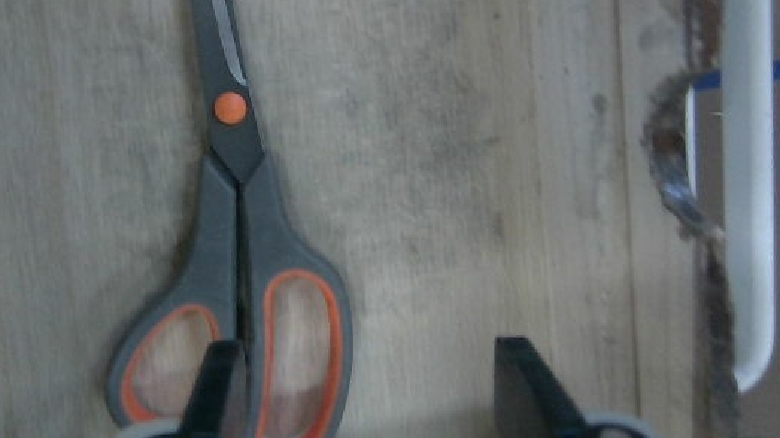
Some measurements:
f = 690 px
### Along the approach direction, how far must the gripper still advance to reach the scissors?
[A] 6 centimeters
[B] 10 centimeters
A

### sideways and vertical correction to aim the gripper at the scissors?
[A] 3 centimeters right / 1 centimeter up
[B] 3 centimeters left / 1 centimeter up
B

